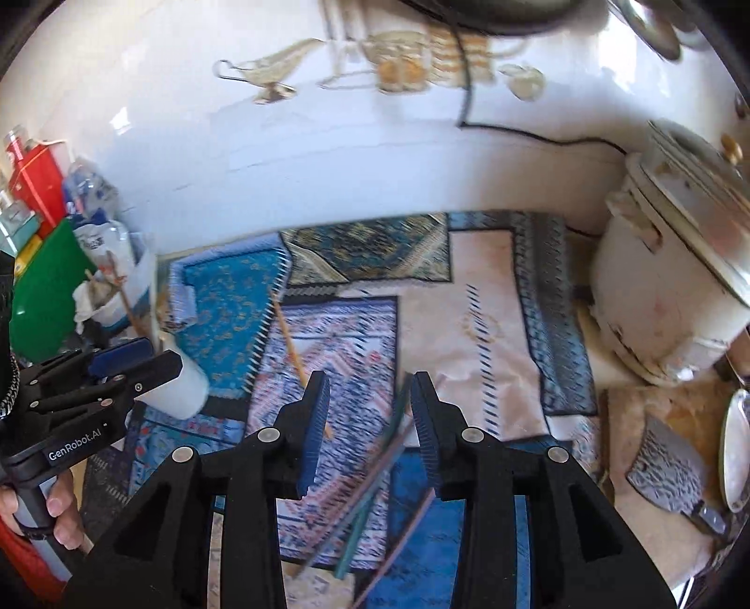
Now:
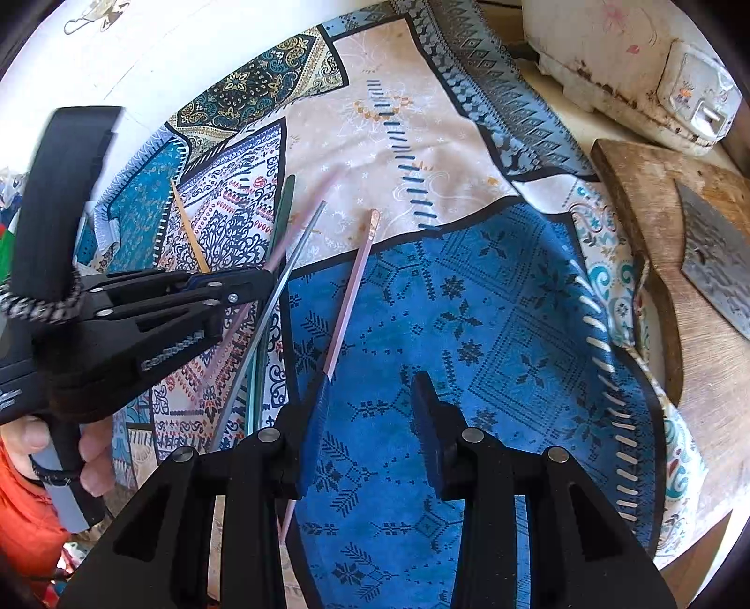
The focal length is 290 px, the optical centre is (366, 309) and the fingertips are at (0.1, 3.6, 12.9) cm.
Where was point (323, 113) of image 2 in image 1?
[433, 312]
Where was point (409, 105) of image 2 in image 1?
[500, 337]
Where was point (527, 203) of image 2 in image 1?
[551, 435]
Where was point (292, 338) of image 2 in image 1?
[395, 491]
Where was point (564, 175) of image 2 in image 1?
[577, 416]
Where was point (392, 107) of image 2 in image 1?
[488, 336]
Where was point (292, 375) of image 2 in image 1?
[391, 514]
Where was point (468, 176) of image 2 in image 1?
[524, 413]
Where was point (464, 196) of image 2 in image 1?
[518, 426]
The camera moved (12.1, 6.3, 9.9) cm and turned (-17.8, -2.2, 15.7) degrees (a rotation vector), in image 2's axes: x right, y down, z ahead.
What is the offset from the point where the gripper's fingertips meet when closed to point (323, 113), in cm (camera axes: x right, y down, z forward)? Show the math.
Match in image 1: (433, 312)
Lens distortion: too large to triangulate
Depth by eye ≈ 23.2 cm
Right of the camera ≈ -4.2 cm
Down from the camera ≈ -19.0 cm
From the fingertips = (right, down, depth) - fingertips = (-4.2, -19.0, 23.2) - (0.1, 3.6, 12.9) = (-4.3, -22.6, 10.3) cm
Is that point where the fingertips would close? no
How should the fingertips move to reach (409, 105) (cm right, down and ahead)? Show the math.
Match in image 1: (500, 337)
Lens distortion: too large to triangulate
Depth by eye ≈ 19.2 cm
Right of the camera ≈ 3.5 cm
Down from the camera ≈ -16.7 cm
From the fingertips = (right, down, depth) - fingertips = (3.5, -16.7, 19.2) - (0.1, 3.6, 12.9) = (3.4, -20.3, 6.3) cm
Is that point where the fingertips would close? no
